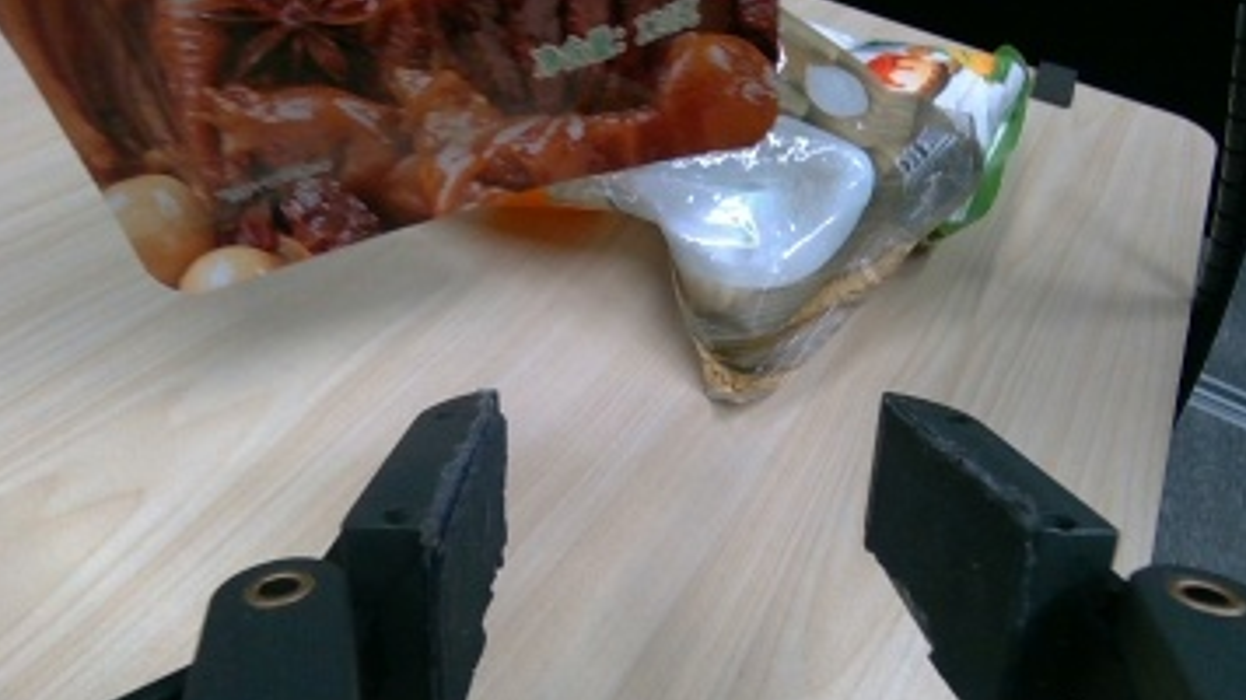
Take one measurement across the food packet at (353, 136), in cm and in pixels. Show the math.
Physical size ~ 16.9 cm
Edge pixels: (71, 136), (757, 136)
Size in pixels = 757 - 71 = 686 px
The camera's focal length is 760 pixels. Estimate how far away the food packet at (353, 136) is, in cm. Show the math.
Depth = focal length * physical size / size in pixels = 760 * 16.9 / 686 = 18.7 cm
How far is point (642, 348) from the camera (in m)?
0.25
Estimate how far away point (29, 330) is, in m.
0.23
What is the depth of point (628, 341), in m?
0.25
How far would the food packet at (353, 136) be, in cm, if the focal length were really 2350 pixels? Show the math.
Depth = focal length * physical size / size in pixels = 2350 * 16.9 / 686 = 57.9 cm
